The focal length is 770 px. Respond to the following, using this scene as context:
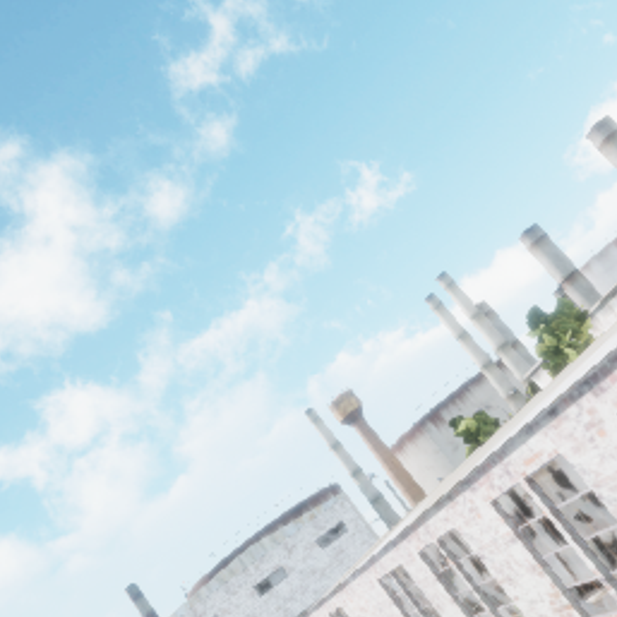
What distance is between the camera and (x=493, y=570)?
17774mm

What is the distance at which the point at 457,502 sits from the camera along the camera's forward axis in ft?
57.7

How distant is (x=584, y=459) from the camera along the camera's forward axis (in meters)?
12.4

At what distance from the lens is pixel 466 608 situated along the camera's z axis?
21.1m

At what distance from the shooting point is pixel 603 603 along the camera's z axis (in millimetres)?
19987

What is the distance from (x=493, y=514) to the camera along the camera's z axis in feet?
53.5

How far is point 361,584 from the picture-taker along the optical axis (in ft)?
94.7

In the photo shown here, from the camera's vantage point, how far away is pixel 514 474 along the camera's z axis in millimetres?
14629

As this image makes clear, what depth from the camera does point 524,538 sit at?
15.9m
